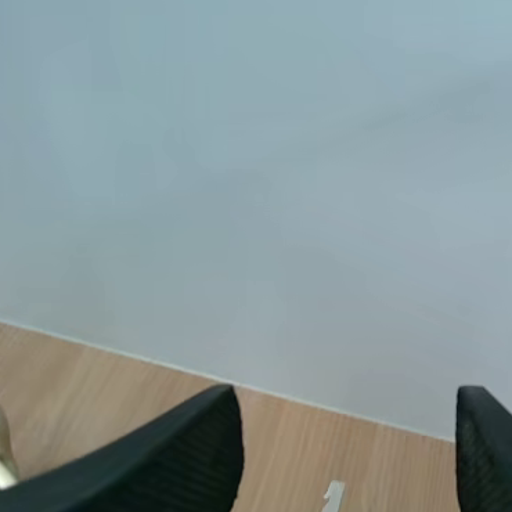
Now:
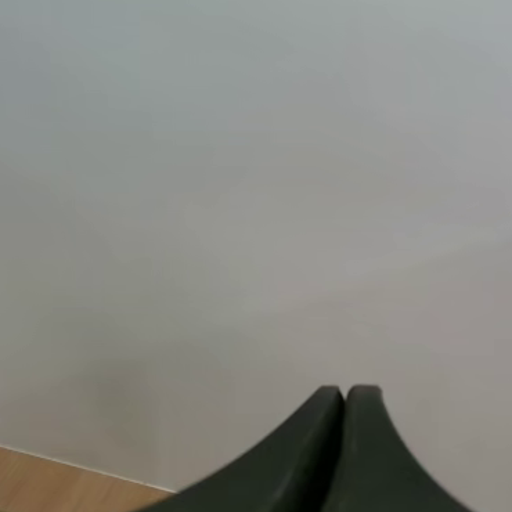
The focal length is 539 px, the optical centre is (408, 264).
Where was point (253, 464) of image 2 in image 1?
on the gripper
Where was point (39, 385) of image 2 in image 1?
[11, 255]
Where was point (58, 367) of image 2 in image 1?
[25, 235]
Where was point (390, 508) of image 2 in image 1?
on the gripper
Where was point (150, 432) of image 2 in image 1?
[144, 309]
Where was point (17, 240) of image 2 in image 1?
out of view
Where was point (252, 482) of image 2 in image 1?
on the gripper
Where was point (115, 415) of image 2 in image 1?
[102, 290]
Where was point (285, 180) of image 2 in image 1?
out of view
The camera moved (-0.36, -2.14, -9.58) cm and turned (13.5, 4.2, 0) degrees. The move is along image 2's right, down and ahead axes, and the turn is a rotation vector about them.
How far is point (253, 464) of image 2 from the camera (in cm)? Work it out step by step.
Match in image 1: it moves with the camera, so can't triangulate
Depth by eye ≈ 7.7 cm
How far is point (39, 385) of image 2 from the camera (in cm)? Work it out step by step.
Match in image 1: (11, 255)
Lens distortion: too large to triangulate
Depth by eye ≈ 45.9 cm
